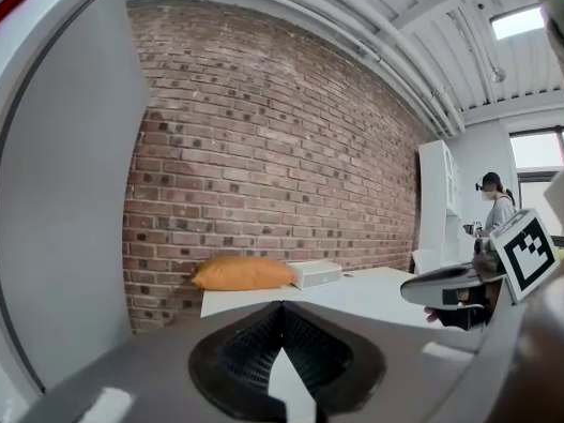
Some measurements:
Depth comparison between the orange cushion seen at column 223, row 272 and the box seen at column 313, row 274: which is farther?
The box is the more distant one.
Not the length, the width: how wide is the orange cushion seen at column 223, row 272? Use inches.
I'd say 4.6in.
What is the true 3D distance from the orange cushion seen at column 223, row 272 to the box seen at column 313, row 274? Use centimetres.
Looks like 36.3cm.
